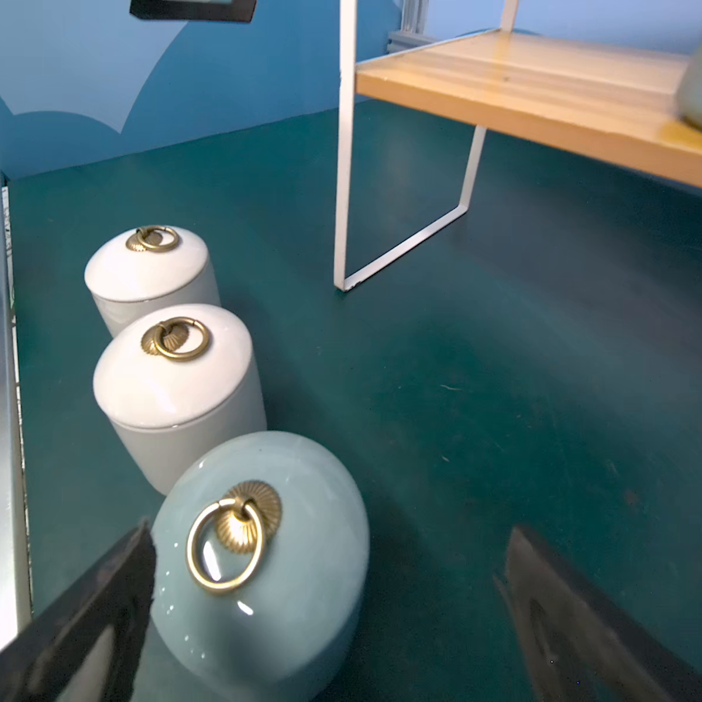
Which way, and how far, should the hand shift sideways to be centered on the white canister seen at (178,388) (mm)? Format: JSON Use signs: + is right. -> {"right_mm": -66}
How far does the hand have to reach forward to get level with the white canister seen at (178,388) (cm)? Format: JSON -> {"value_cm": 8.5}
